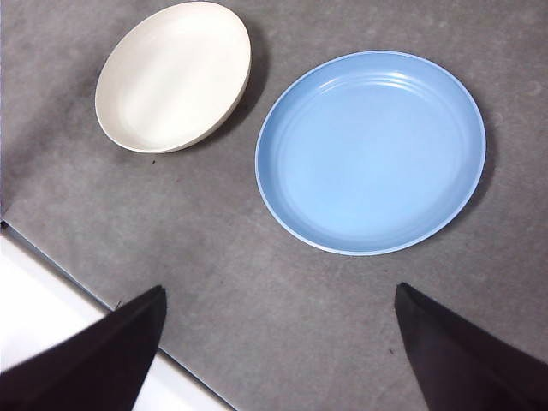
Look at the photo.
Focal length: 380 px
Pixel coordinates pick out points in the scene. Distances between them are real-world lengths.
1. Distance of pixel (x=144, y=38) relative to pixel (x=77, y=167)? Use a full sentence.
A string stretched from pixel (x=77, y=167) to pixel (x=144, y=38) would measure 18.1 cm.
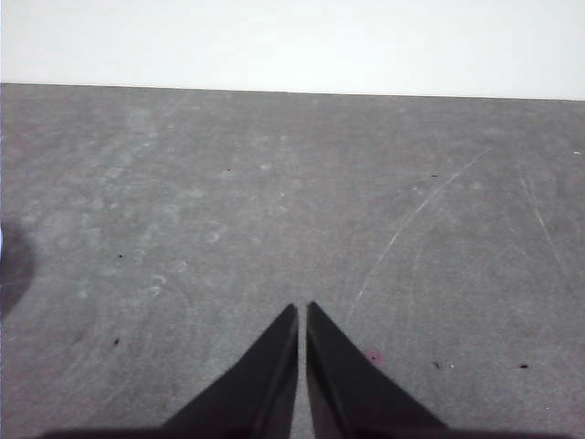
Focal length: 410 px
2. Distance of pixel (x=509, y=296) relative to pixel (x=295, y=263)? Use a full sentence.
A string stretched from pixel (x=295, y=263) to pixel (x=509, y=296) would measure 15.9 cm.
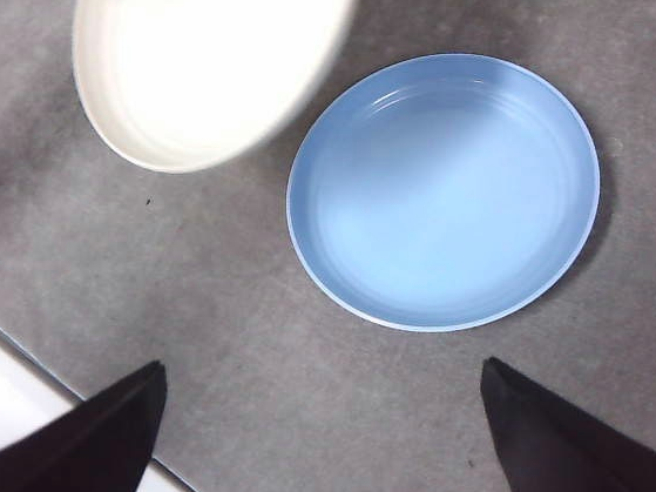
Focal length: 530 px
3. Distance of pixel (x=329, y=61) relative to pixel (x=52, y=327)? Use a full sentence.
A string stretched from pixel (x=52, y=327) to pixel (x=329, y=61) would measure 30.2 cm.
